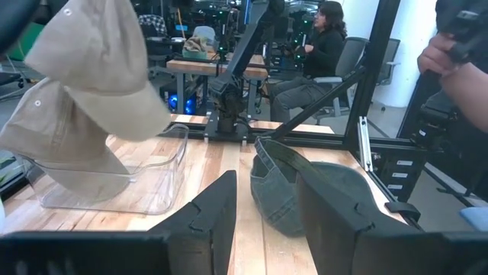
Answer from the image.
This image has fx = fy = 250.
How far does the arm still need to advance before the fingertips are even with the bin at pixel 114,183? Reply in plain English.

10.1 inches ahead.

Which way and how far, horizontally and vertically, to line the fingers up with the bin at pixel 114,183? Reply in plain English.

8.9 inches to the left and 5.9 inches down to line up with the bin at pixel 114,183.

